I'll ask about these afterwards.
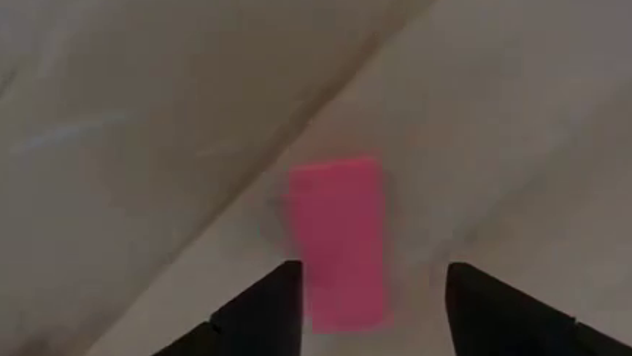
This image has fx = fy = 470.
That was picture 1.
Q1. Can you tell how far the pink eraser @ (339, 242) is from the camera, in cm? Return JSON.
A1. {"answer_cm": 11.5}

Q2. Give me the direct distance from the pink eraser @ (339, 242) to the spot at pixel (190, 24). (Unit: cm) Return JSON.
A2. {"answer_cm": 5.9}

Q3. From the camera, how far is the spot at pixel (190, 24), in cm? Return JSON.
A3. {"answer_cm": 10.2}

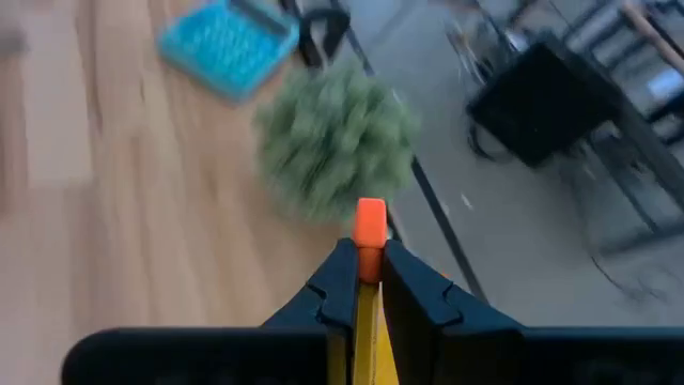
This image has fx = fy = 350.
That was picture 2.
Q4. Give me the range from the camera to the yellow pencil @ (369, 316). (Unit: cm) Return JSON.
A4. {"answer_cm": 9.8}

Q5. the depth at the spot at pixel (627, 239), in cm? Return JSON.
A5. {"answer_cm": 221.3}

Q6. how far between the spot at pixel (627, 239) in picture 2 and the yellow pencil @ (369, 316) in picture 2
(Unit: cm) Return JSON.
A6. {"answer_cm": 281.9}

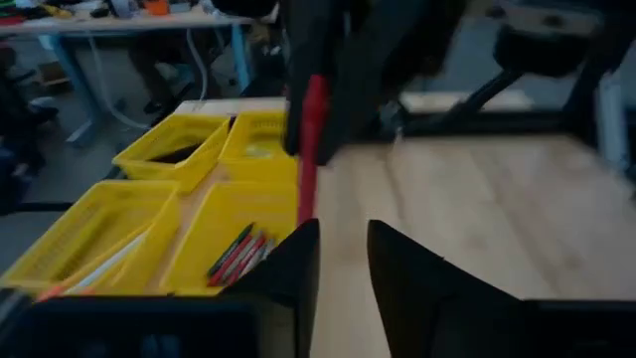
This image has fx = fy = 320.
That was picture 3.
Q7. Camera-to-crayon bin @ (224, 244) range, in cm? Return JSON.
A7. {"answer_cm": 38.5}

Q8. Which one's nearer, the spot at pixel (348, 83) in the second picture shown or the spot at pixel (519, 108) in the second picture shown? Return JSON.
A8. {"answer": "spot at pixel (348, 83) in the second picture shown"}

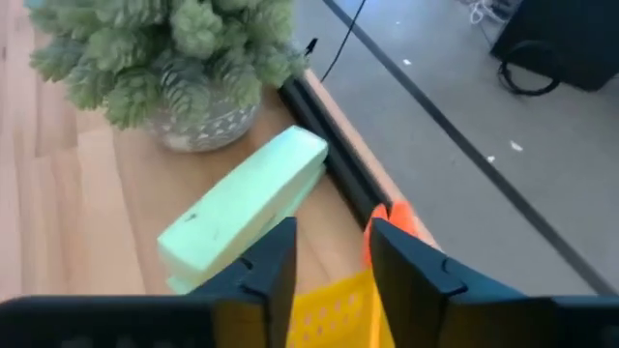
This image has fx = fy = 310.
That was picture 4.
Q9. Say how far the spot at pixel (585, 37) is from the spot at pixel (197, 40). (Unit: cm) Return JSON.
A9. {"answer_cm": 212.3}

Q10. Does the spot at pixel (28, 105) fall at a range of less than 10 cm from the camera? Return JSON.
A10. {"answer": false}

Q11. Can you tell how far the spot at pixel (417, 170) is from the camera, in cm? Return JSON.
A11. {"answer_cm": 129.8}

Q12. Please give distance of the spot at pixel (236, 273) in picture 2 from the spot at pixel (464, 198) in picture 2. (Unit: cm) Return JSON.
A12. {"answer_cm": 165.8}

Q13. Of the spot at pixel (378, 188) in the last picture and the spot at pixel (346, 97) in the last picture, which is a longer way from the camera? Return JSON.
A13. {"answer": "spot at pixel (346, 97) in the last picture"}

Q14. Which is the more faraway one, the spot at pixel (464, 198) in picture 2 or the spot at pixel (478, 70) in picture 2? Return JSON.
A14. {"answer": "spot at pixel (478, 70) in picture 2"}

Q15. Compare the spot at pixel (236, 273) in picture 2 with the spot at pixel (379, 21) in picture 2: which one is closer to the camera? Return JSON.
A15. {"answer": "spot at pixel (236, 273) in picture 2"}

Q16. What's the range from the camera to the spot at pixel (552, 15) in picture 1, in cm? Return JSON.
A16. {"answer_cm": 10.7}

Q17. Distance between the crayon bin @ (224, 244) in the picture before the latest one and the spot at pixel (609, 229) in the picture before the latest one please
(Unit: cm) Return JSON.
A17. {"answer_cm": 47.3}

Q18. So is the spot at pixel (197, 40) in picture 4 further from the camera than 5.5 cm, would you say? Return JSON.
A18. {"answer": true}

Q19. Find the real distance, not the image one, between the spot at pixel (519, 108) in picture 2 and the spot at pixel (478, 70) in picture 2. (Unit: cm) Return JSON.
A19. {"answer_cm": 63.3}

